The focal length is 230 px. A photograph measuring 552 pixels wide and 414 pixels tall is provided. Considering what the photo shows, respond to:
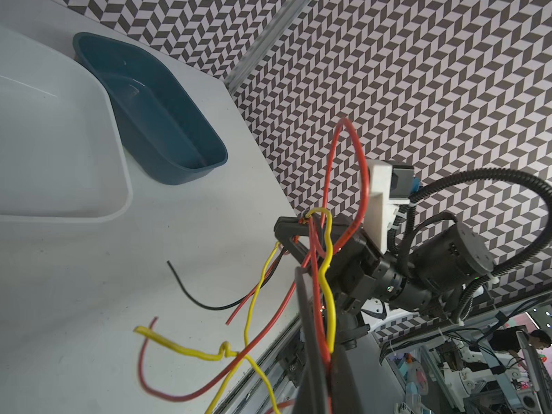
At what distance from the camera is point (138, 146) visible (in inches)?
17.71

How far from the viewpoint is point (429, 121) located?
591 mm

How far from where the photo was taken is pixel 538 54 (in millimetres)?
450

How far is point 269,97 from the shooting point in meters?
0.85

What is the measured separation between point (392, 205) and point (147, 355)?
1.168 feet

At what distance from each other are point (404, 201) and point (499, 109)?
544 millimetres

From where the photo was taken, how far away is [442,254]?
21.3 cm

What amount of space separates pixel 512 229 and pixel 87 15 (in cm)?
108.9

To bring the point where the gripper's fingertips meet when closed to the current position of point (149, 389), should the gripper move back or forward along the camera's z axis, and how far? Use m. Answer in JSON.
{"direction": "forward", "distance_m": 0.218}

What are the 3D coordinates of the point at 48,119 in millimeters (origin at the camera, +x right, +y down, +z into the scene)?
(-325, -116, 427)

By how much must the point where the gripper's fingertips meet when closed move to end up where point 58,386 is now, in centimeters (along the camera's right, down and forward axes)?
(-23.4, 11.3, 18.3)

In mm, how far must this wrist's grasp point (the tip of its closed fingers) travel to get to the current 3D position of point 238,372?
367

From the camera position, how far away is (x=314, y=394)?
0.06 meters

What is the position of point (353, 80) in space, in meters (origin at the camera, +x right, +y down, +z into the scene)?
(0.241, -0.355, 0.696)

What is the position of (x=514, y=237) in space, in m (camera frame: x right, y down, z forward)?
(0.625, 0.072, 0.500)

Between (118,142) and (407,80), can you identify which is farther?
(407,80)

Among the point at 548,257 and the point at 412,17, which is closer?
the point at 548,257

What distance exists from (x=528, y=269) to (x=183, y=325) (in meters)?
0.79

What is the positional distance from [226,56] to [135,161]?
53.0cm

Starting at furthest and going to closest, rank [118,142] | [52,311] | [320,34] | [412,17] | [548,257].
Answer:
[320,34] > [412,17] > [548,257] > [118,142] > [52,311]

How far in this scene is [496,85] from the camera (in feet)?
1.64

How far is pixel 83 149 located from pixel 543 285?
1.00 metres

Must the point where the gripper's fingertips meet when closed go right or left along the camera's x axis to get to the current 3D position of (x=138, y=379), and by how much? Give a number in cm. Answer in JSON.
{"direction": "left", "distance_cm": 18.2}

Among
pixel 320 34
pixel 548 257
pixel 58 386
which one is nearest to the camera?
pixel 58 386

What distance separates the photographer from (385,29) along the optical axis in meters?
0.63

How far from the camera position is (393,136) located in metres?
0.65

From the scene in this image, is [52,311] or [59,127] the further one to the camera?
[59,127]
